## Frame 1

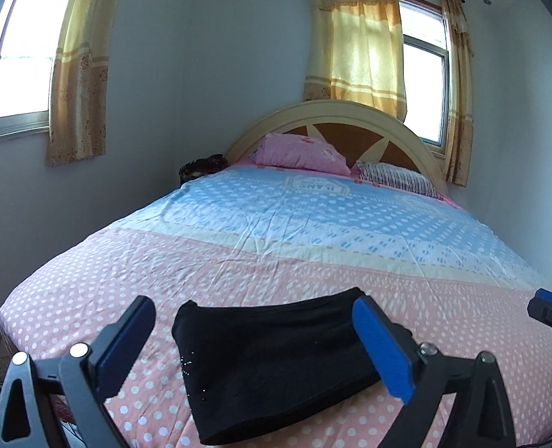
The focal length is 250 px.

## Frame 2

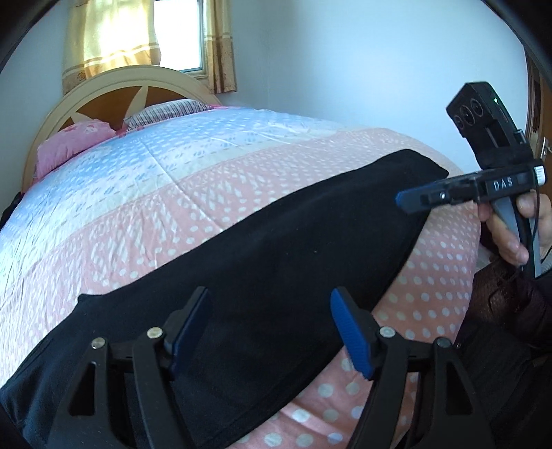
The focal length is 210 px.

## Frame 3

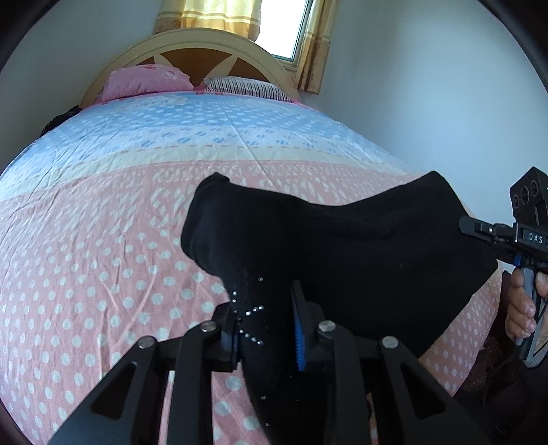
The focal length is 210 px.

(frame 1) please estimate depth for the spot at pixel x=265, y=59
172.4 cm
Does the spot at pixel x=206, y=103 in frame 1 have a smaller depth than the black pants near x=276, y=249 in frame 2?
No
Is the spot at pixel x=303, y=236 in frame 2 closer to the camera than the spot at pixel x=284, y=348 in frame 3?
No
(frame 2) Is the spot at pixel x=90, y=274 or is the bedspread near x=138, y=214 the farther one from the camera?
The bedspread near x=138, y=214
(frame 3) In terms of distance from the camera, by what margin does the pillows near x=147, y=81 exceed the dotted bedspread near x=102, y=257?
69.3 cm
